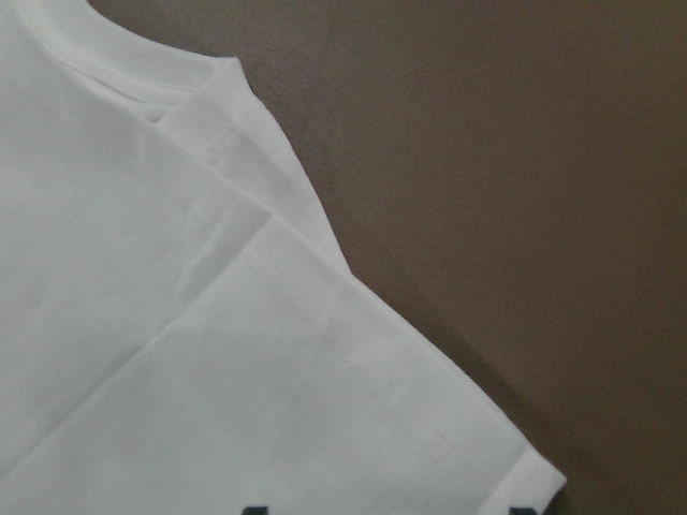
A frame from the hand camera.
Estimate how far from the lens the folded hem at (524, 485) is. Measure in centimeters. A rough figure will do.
15 cm

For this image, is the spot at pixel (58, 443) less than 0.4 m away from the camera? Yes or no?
yes

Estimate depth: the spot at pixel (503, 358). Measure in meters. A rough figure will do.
0.16 m

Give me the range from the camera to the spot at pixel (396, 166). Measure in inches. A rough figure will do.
7 in

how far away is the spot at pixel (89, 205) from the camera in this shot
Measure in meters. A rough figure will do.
0.19 m

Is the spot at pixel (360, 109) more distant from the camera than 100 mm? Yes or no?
yes

